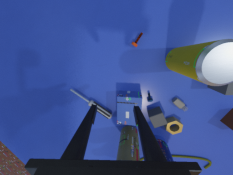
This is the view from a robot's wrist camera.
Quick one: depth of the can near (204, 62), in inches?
It's 4.6 inches away.
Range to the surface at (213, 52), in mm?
113 millimetres.
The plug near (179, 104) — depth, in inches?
10.1 inches.
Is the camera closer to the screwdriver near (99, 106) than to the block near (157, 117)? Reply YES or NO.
NO
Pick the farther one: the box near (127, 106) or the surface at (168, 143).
The surface at (168, 143) is more distant.
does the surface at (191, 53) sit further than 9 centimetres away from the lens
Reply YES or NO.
YES
